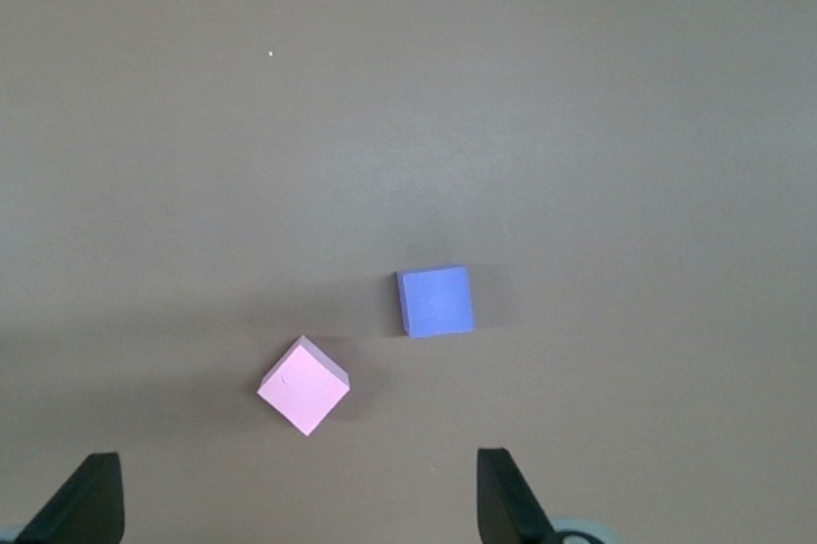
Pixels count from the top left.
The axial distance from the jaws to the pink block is 37.6 cm.
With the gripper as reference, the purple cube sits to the right.
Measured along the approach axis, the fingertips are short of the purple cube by 38.1 cm.
